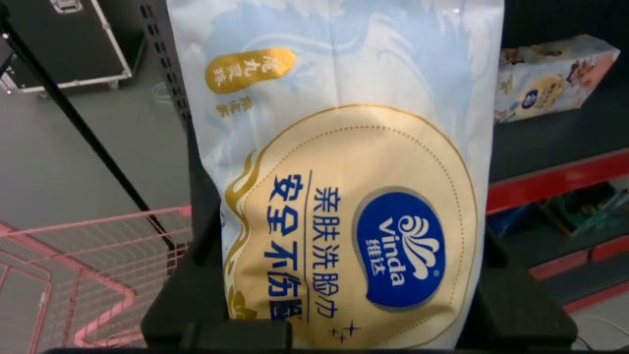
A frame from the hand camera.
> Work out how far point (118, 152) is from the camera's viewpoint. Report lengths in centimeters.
Along the camera's viewing axis, point (118, 152) is 187.3 cm out.
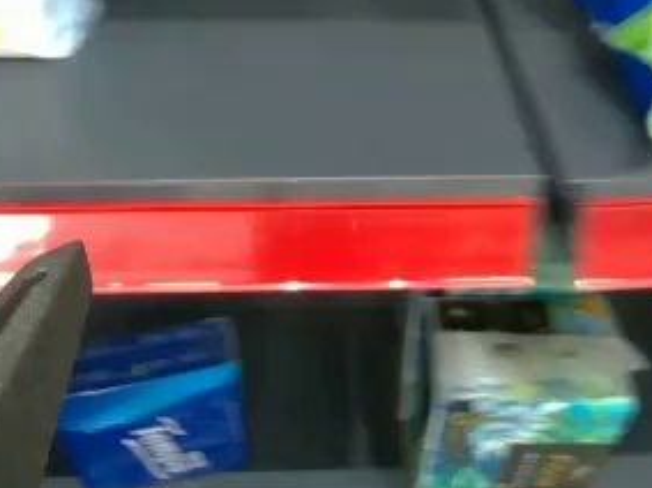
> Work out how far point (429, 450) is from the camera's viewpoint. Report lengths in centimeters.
Along the camera's viewing axis, point (429, 450) is 53.6 cm out.
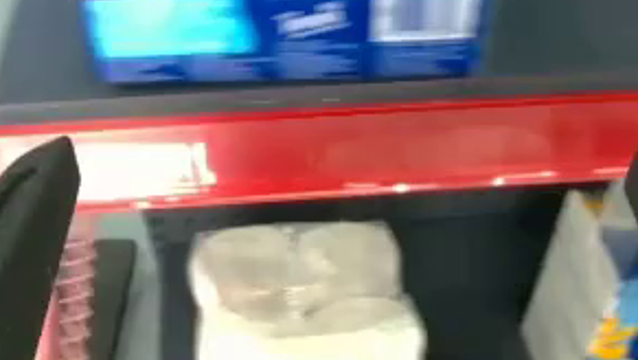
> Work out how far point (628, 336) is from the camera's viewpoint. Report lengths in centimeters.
Along the camera's viewing axis, point (628, 336) is 54.6 cm out.
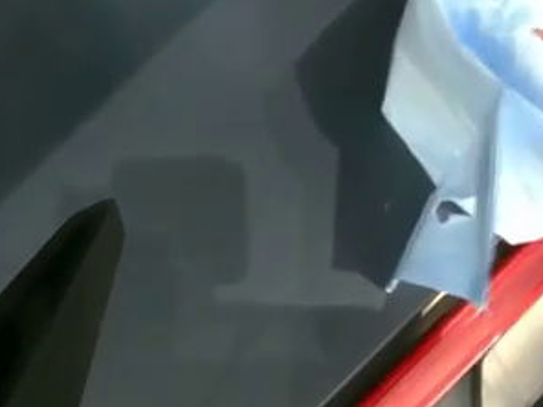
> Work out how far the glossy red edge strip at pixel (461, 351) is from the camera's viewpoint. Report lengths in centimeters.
Along the camera's viewing axis, the glossy red edge strip at pixel (461, 351) is 20.9 cm out.
